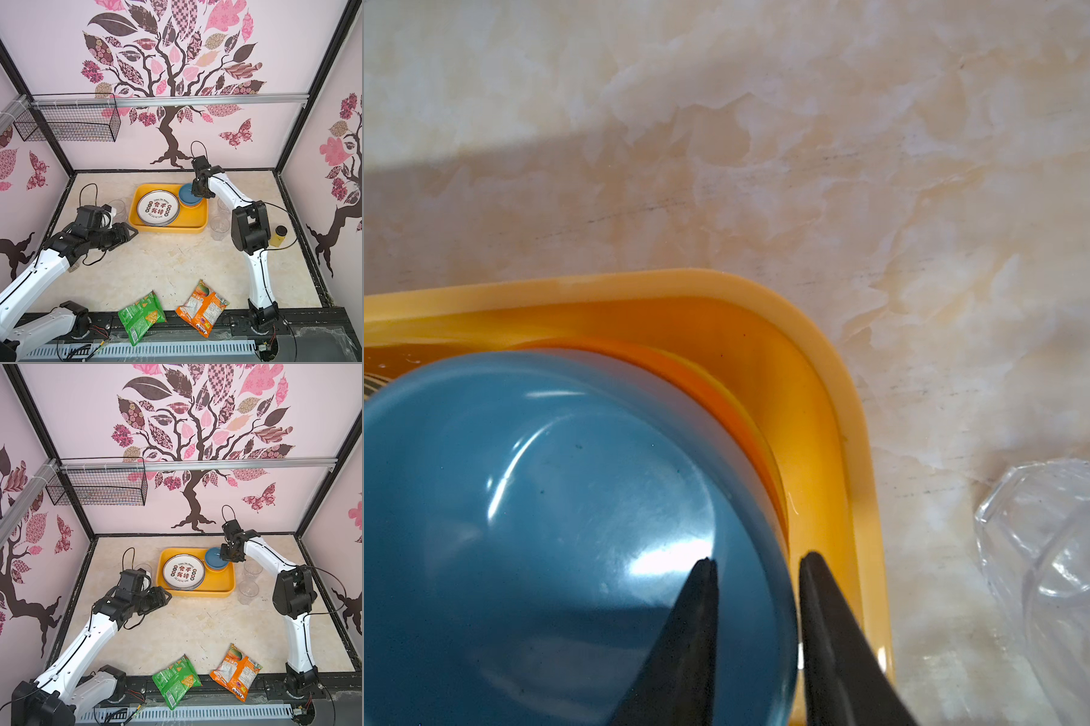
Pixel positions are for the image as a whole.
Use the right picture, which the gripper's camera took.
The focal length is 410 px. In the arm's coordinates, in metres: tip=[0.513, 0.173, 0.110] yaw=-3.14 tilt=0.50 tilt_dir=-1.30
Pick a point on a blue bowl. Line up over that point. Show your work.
Blue bowl: at (505, 534)
Going straight down, the gripper lands at: (782, 466)
Gap right in the image ≈ -0.080 m
Gap up in the image ≈ -0.003 m
Image right, in the arm's axes = (cos(yaw), sin(yaw)) = (cos(-3.14), sin(-3.14)) = (-1.000, -0.002)
Image up, in the arm's axes = (-sin(yaw), cos(yaw)) = (0.002, -1.000)
Move = gap right × image right + gap up × image up = -0.080 × (-1.000, -0.002) + (-0.003) × (0.002, -1.000) = (0.080, 0.003) m
New position = tip + move = (0.513, 0.173) + (0.080, 0.003) = (0.593, 0.176) m
Length of the move = √(0.080² + 0.003²) = 0.080 m
Lined up before moving (within 0.02 m)? 0.080 ≥ 0.02, so no
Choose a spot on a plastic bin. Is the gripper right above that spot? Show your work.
Plastic bin: at (820, 352)
Going straight down, the gripper lands at: (782, 466)
Gap right in the image ≈ 0.015 m
Gap up in the image ≈ 0.049 m
Image right, in the arm's axes = (cos(yaw), sin(yaw)) = (cos(-3.14), sin(-3.14)) = (-1.000, -0.002)
Image up, in the arm's axes = (-sin(yaw), cos(yaw)) = (0.002, -1.000)
Move = gap right × image right + gap up × image up = 0.015 × (-1.000, -0.002) + 0.049 × (0.002, -1.000) = (-0.015, -0.049) m
New position = tip + move = (0.513, 0.173) + (-0.015, -0.049) = (0.498, 0.124) m
Length of the move = √((-0.015)² + (-0.049)²) = 0.051 m
Lined up (within 0.02 m)? 0.051 ≥ 0.02, so no
